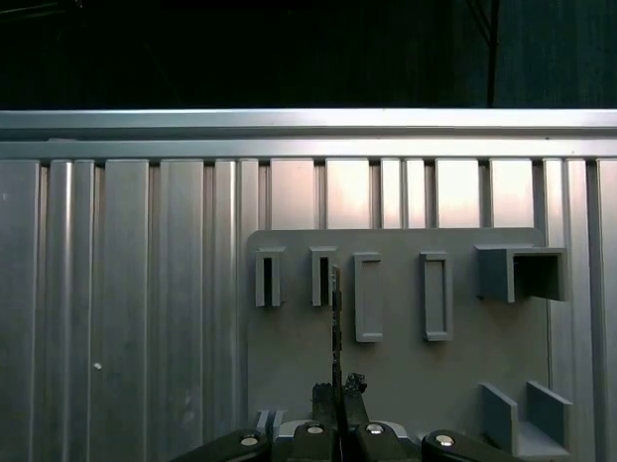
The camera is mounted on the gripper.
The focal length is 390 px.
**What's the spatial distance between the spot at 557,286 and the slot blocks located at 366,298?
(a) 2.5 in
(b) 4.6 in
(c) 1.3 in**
(b)

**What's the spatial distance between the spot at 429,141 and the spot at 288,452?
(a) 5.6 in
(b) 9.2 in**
(b)

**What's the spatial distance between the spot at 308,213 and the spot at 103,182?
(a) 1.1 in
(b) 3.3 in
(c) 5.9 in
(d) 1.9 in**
(c)

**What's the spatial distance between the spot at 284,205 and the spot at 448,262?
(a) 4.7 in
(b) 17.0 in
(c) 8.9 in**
(a)

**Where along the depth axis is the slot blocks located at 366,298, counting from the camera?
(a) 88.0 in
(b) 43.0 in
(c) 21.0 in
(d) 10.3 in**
(d)

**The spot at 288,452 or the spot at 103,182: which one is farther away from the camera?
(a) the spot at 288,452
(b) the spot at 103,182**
(b)

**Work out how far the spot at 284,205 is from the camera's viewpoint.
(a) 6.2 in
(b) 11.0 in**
(b)

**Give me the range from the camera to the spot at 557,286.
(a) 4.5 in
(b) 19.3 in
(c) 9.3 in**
(c)

